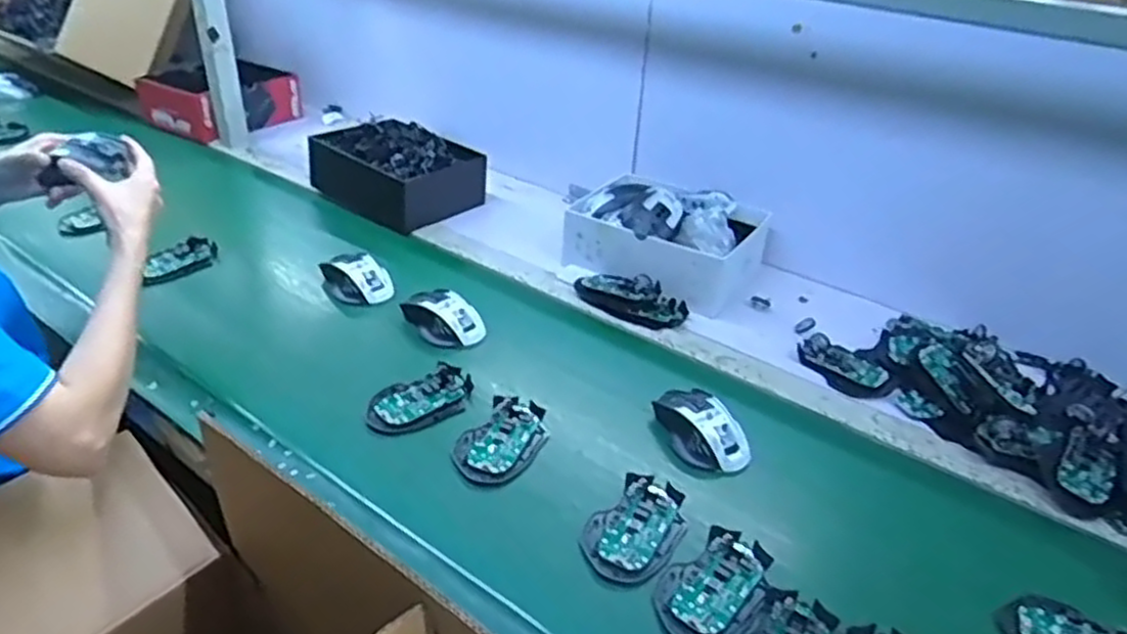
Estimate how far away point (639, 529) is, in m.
0.636
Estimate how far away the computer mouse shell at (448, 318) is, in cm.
89.0
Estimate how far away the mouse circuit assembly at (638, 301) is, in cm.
95.5
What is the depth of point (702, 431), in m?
0.725
